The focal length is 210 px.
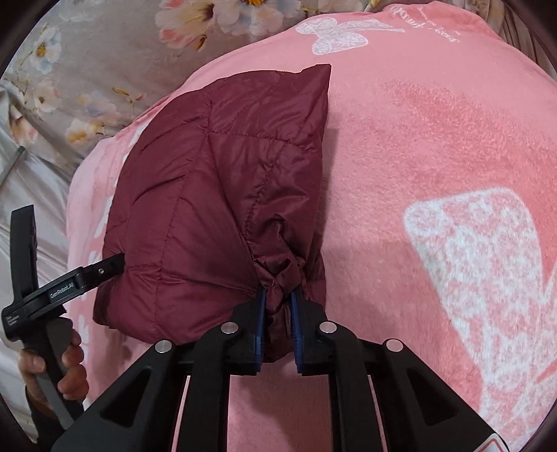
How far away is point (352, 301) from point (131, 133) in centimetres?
76.0

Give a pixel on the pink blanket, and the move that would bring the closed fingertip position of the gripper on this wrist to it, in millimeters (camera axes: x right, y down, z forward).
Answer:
(418, 156), offset (99, -91, -4)

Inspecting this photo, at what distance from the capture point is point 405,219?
11.3 centimetres

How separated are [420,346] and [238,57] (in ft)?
1.936

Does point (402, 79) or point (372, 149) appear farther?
point (402, 79)

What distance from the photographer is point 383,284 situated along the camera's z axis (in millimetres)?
104

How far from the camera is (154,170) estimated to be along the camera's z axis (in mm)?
149

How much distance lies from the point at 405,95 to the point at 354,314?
0.680 ft

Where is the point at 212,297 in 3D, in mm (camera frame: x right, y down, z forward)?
(-39, 37, 117)

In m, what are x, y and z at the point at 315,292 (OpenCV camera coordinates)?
(0.021, 0.034, 0.119)

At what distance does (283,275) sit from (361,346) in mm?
51

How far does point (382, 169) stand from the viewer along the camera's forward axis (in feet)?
0.439

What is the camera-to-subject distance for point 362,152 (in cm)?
14.8

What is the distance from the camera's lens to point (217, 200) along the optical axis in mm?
125

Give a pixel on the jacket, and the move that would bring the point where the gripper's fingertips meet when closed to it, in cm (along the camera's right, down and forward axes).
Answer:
[209, 195], offset (-4.5, -6.0, -0.3)

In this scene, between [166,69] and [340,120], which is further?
[166,69]

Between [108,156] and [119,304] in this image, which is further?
[108,156]

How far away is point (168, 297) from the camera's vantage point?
0.119m

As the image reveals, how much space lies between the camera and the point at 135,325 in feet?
0.416
